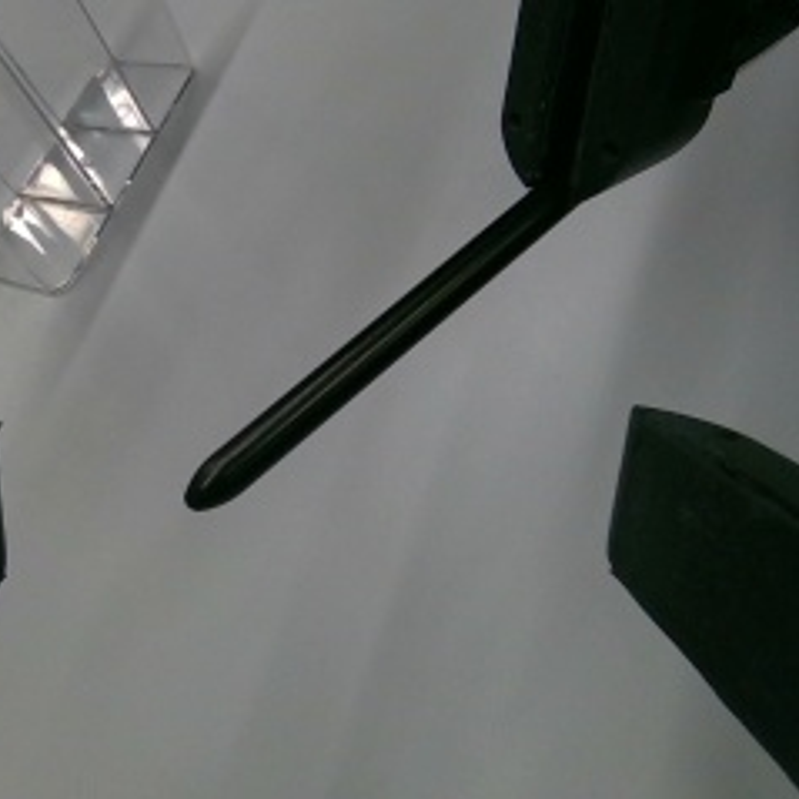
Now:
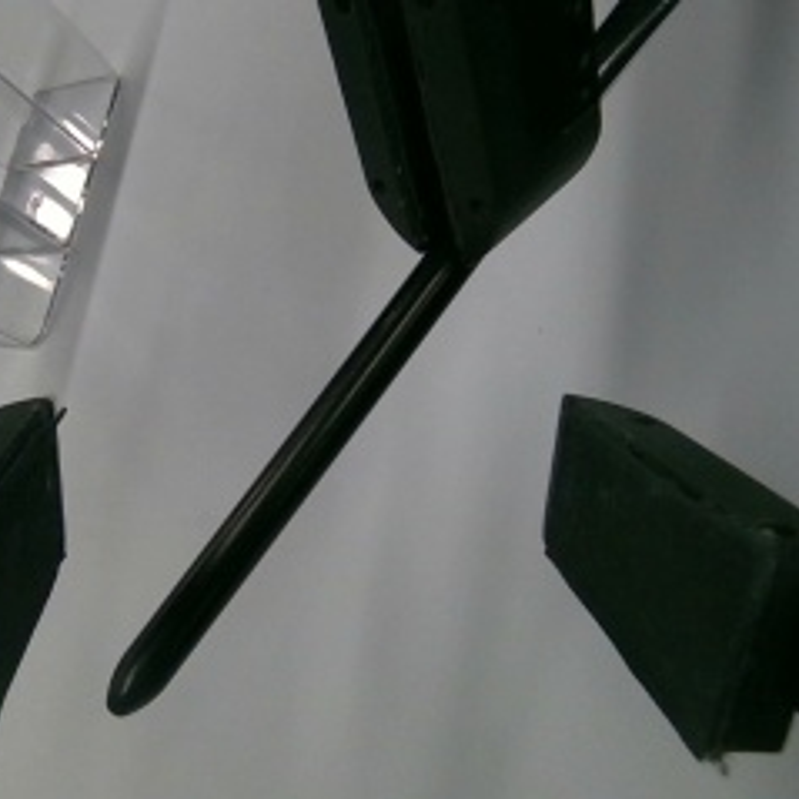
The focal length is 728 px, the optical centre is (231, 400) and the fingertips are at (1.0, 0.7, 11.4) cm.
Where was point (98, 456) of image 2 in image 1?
[103, 414]
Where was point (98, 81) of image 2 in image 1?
[172, 67]
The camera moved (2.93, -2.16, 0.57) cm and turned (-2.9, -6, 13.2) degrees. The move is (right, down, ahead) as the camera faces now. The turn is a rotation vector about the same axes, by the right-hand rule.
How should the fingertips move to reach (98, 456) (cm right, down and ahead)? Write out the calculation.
In image 1: (103, 414)
Lens distortion: small
Without the rotation = (103, 414) rotated by (2.9, 6, -13.2) degrees = (182, 397)
Disparity in x = 182 - 98 = 84 px
Pixels from centre = 182 - 231 = -49 px
Depth = (focal length * move right - pixels from centre * move ahead) / disparity = (728 * 2.93 - (-49) * 0.57) / 84 = (2133.04 - (-27.93)) / 84 = 2160.97 / 84 = 25.7 cm
Right of the camera = (x - centre x) * depth / focal length = (98 - 231) * 25.7 / 728 = -4.7 cm
Down from the camera = (y - centre y) * depth / focal length = (456 - 400) * 25.7 / 728 = 2.0 cm
From the fingertips = (right, down, depth) - fingertips = (-4.7, 2.0, 25.7) - (1.0, 0.7, 11.4) = (-5.7, 1.3, 14.3) cm
Would the fingertips close on that exact spot? no
